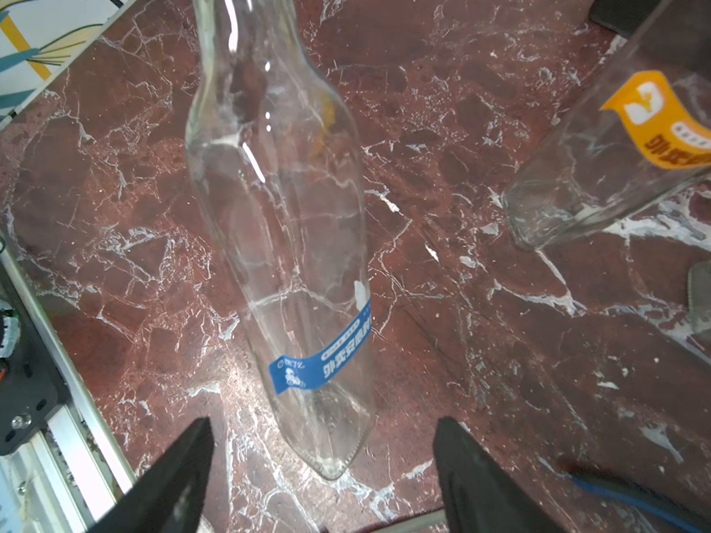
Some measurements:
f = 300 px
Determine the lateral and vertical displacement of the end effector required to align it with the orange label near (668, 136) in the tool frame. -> right by 130 millimeters, up by 77 millimeters
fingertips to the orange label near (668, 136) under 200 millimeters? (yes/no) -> yes
